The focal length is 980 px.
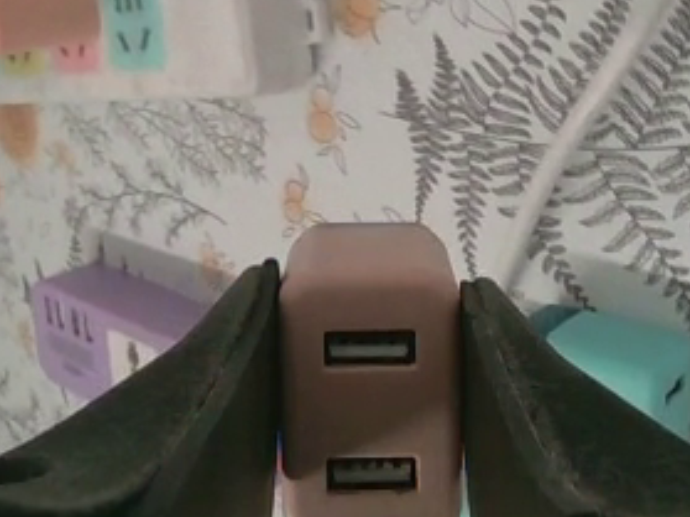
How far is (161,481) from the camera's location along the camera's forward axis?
74 millimetres

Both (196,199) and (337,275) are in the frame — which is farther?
(196,199)

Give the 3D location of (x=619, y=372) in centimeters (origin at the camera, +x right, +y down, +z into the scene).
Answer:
(6.9, 2.9, 24.7)

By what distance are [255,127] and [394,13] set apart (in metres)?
0.082

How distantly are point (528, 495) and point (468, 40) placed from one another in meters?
0.232

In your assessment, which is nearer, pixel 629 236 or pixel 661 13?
pixel 661 13

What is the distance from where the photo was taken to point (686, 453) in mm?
79

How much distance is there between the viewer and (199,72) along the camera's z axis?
1.063ft

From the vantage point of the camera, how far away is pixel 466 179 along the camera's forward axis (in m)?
0.297

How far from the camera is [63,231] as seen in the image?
18.71 inches

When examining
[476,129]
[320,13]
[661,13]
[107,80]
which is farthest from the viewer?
[107,80]

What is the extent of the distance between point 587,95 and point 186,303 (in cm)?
21.7

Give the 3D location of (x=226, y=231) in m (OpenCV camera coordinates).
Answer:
(-0.046, -0.011, 0.387)

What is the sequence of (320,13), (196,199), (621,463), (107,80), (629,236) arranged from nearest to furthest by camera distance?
(621,463)
(629,236)
(320,13)
(107,80)
(196,199)

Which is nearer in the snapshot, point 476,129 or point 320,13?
point 476,129

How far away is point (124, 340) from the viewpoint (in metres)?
0.402

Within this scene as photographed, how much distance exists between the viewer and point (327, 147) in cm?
33.5

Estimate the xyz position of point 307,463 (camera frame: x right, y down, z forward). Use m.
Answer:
(-0.005, 0.028, 0.137)

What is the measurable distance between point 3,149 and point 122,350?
0.155 metres

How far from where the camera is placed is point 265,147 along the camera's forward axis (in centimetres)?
35.7

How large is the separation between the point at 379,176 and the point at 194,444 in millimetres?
242

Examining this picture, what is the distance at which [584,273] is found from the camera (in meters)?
0.276

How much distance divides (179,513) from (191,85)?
0.893 feet
